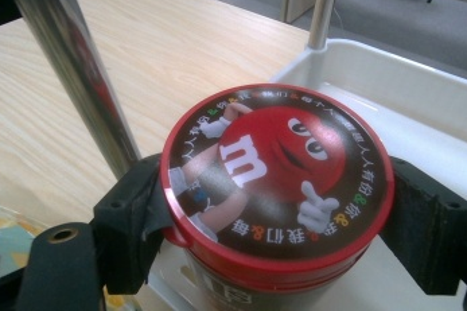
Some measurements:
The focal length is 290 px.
* **lens-to-red lid at pixel (276, 170) distance:** 8 centimeters
* **the red lid at pixel (276, 170) measured width:** 6 centimeters
